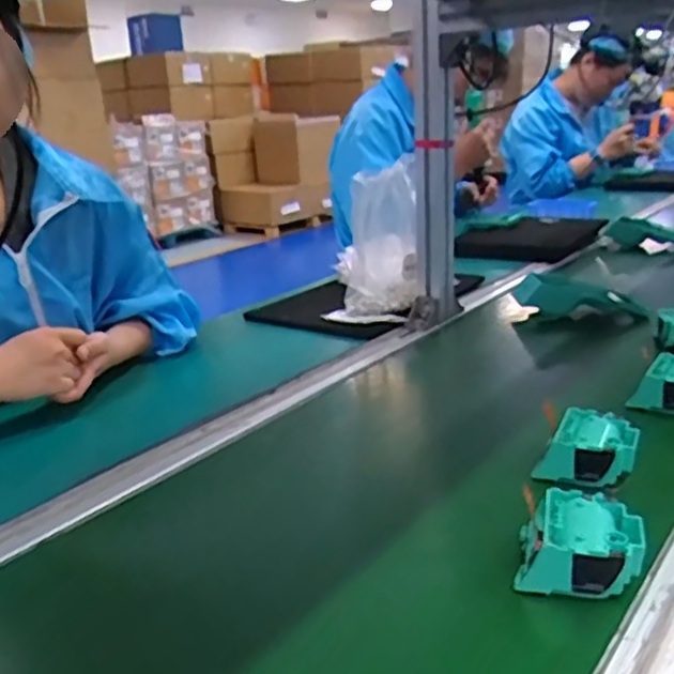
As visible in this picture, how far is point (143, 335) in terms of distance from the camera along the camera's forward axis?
936mm

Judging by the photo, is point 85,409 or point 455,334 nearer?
point 85,409

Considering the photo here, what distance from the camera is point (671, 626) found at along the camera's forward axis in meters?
0.432

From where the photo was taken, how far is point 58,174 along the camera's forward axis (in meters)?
0.850

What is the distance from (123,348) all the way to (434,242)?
1.519ft

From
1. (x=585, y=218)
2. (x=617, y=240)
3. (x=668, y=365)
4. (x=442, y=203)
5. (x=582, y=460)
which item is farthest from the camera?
(x=585, y=218)

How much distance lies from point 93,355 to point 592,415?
527mm

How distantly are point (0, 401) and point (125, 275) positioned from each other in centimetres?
26.7

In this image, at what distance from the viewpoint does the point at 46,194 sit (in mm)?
835

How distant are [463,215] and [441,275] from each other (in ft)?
2.121

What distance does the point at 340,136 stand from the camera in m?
1.705

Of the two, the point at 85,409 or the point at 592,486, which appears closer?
the point at 592,486

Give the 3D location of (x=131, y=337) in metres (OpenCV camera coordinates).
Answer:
(-0.269, 0.001, 0.917)

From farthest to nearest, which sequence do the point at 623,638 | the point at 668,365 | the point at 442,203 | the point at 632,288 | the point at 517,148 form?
the point at 517,148 → the point at 632,288 → the point at 442,203 → the point at 668,365 → the point at 623,638

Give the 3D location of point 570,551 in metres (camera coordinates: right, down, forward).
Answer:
(0.152, 0.139, 0.455)

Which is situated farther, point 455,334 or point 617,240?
point 617,240

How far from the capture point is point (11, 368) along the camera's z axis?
2.433 ft

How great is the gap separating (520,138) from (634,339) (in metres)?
1.762

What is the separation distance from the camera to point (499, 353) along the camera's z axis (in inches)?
41.16

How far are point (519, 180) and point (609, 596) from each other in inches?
89.79

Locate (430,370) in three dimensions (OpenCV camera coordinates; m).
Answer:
(0.143, 0.051, 1.070)

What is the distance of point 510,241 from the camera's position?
1.533 metres

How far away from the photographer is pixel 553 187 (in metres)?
2.512
